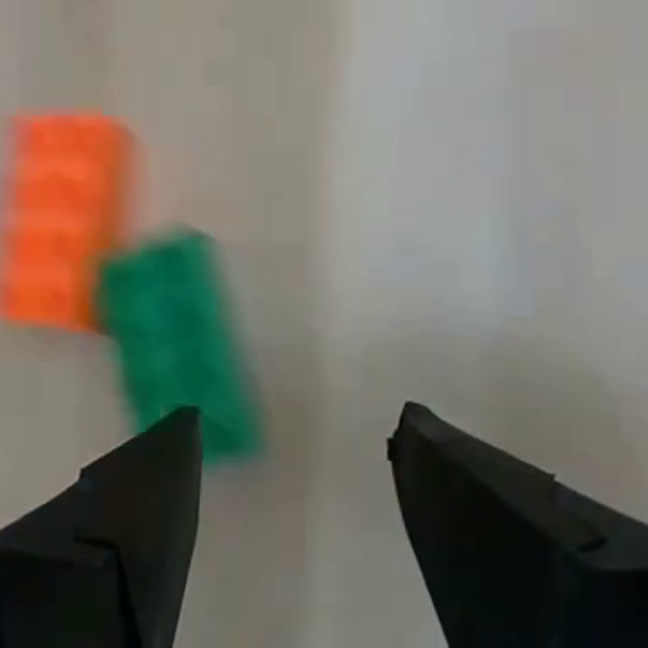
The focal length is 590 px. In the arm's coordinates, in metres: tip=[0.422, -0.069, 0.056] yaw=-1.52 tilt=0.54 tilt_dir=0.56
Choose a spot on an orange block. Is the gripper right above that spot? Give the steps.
Orange block: at (72, 146)
Spot straight below the gripper: (343, 413)
Offset right in the image ≈ -0.072 m
Offset up in the image ≈ 0.076 m
Image right, in the arm's axes = (cos(yaw), sin(yaw)) = (cos(-1.52), sin(-1.52)) = (0.051, -0.999)
Image up, in the arm's axes = (-sin(yaw), cos(yaw)) = (0.999, 0.051)
Move = offset right · image right + offset up · image up = -0.072 · (0.051, -0.999) + 0.076 · (0.999, 0.051) = (0.072, 0.076) m
New position = tip + move = (0.422, -0.069) + (0.072, 0.076) = (0.494, 0.007) m
Length of the move = √(0.072² + 0.076²) = 0.105 m
Lined up (within 0.02 m)? 0.105 ≥ 0.02, so no
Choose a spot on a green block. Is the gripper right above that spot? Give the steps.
Green block: at (164, 315)
Spot straight below the gripper: (343, 413)
Offset right in the image ≈ -0.045 m
Offset up in the image ≈ 0.026 m
Image right, in the arm's axes = (cos(yaw), sin(yaw)) = (cos(-1.52), sin(-1.52)) = (0.051, -0.999)
Image up, in the arm's axes = (-sin(yaw), cos(yaw)) = (0.999, 0.051)
Move = offset right · image right + offset up · image up = -0.045 · (0.051, -0.999) + 0.026 · (0.999, 0.051) = (0.024, 0.046) m
New position = tip + move = (0.422, -0.069) + (0.024, 0.046) = (0.446, -0.023) m
Length of the move = √(0.024² + 0.046²) = 0.052 m
Lined up (within 0.02 m)? 0.052 ≥ 0.02, so no
